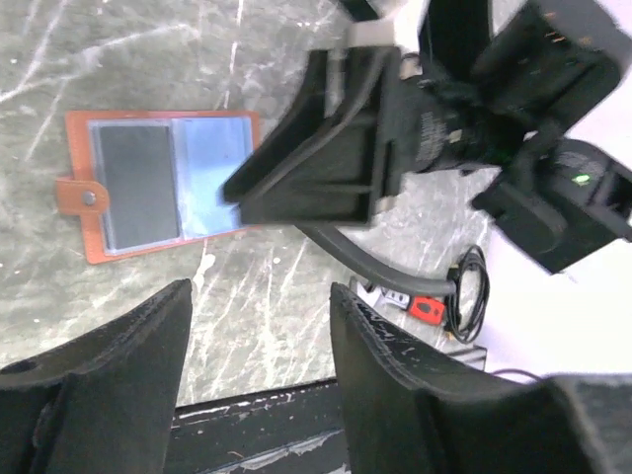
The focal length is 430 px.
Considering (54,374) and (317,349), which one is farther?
(317,349)

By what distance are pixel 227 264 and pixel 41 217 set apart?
0.157 m

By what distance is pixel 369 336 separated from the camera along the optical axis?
0.096 m

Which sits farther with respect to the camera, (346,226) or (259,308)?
(259,308)

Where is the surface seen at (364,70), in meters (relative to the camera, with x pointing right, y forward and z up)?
(0.025, 0.224, 0.086)

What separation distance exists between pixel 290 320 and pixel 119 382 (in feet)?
1.220

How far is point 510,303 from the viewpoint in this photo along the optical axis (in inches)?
32.49

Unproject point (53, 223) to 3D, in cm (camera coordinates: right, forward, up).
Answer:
(-17.5, 26.9, 0.9)

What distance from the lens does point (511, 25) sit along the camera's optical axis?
24.7 centimetres

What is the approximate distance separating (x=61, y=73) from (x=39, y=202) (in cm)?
8.6

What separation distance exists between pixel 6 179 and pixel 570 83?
13.19 inches

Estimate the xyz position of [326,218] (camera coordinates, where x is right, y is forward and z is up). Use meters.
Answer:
(0.006, 0.259, 0.011)

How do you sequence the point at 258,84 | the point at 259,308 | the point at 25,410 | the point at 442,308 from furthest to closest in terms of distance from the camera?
the point at 442,308 > the point at 259,308 > the point at 258,84 > the point at 25,410

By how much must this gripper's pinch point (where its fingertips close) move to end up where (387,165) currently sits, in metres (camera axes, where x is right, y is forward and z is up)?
(0.061, 0.106, 0.060)

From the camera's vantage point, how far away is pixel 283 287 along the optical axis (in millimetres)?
433

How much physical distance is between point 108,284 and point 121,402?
0.820 ft

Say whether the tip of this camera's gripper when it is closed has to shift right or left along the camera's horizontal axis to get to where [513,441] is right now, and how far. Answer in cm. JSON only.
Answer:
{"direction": "right", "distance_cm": 3.9}

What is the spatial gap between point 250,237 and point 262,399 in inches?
6.69

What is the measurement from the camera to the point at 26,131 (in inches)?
9.87

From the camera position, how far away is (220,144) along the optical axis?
34.6 centimetres

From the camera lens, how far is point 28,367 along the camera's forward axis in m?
0.071

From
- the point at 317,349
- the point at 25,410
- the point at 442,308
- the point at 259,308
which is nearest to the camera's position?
the point at 25,410

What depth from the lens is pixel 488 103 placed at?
271 millimetres

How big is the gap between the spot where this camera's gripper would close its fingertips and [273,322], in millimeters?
290

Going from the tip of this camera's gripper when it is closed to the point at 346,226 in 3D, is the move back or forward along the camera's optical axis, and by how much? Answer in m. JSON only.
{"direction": "forward", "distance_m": 0.113}

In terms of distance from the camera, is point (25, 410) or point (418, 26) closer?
point (25, 410)

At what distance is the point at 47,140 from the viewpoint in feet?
0.855
